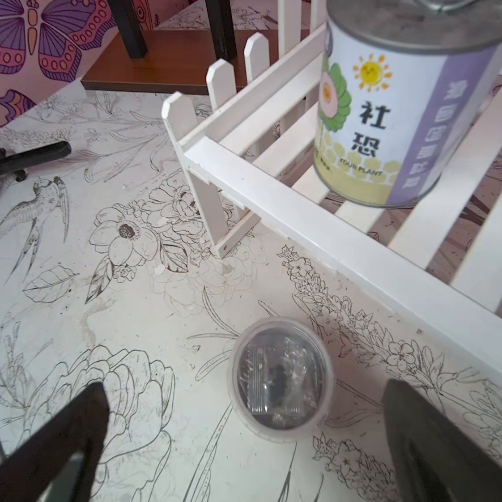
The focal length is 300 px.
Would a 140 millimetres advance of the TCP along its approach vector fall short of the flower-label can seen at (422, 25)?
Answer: No.
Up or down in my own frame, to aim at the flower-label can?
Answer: Up.
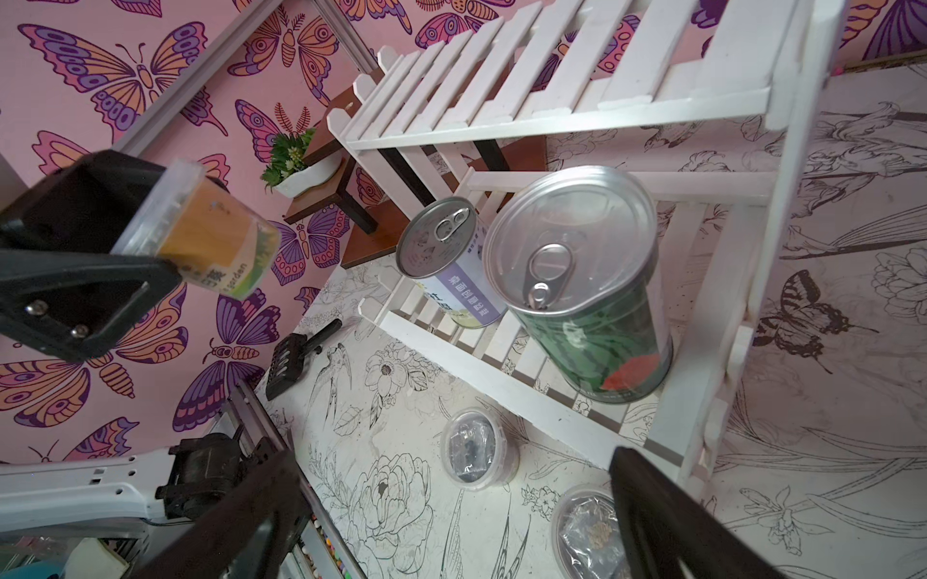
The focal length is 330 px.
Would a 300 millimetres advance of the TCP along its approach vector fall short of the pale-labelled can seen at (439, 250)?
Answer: No.
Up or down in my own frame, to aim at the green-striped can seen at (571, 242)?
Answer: Up.
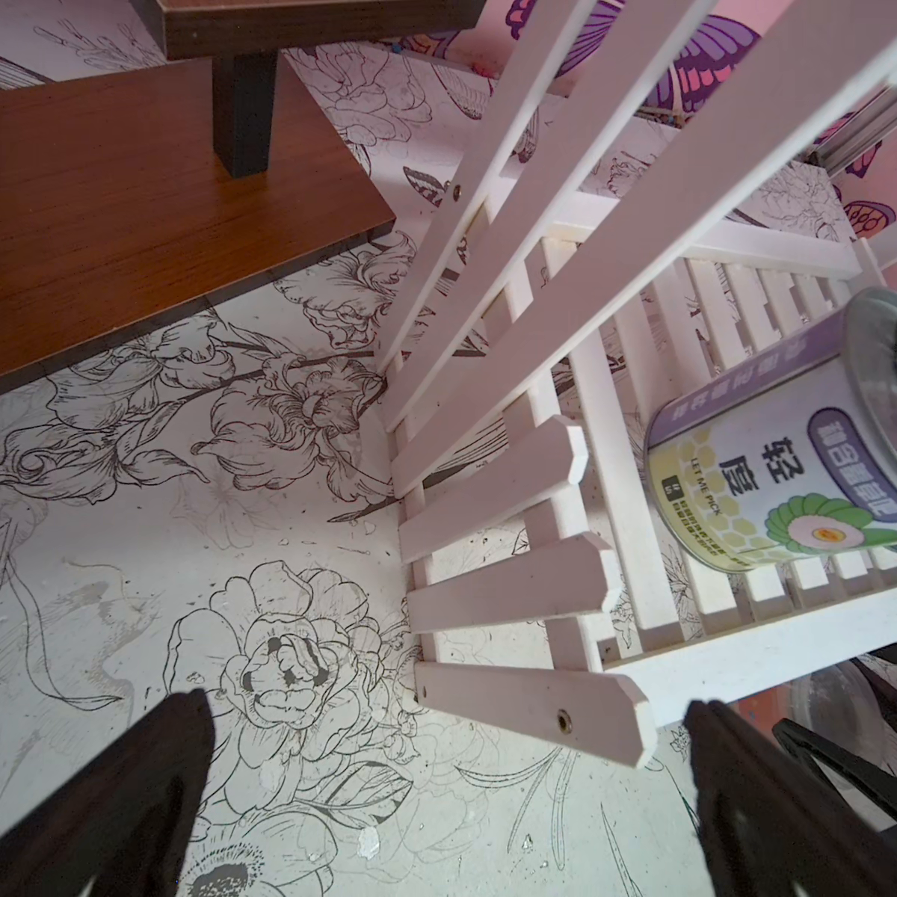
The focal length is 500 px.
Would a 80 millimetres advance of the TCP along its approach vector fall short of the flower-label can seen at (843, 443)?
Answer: No.
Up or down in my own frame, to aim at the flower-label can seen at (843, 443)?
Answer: Up.
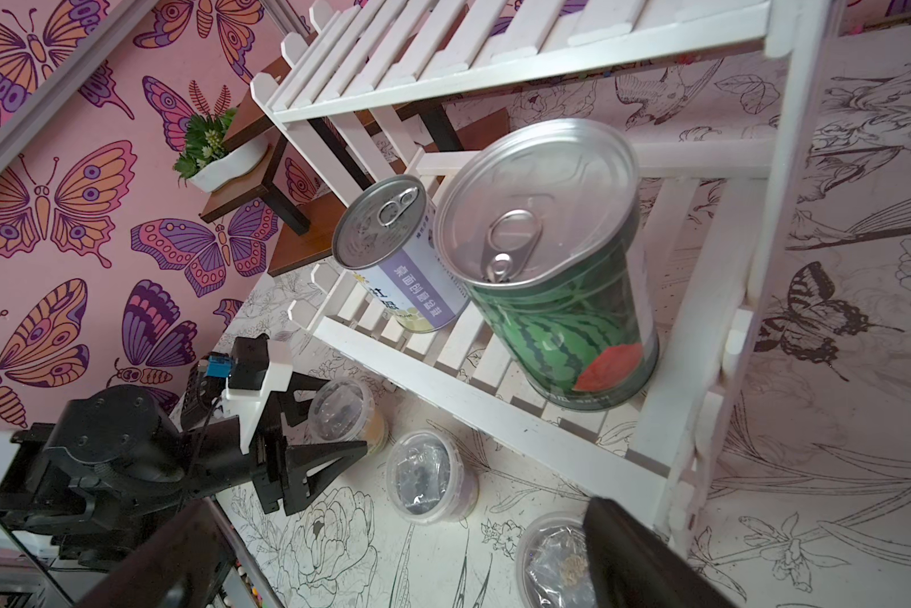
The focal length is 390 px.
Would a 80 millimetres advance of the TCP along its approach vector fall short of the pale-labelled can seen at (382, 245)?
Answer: Yes.
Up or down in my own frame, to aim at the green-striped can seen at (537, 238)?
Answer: Up.
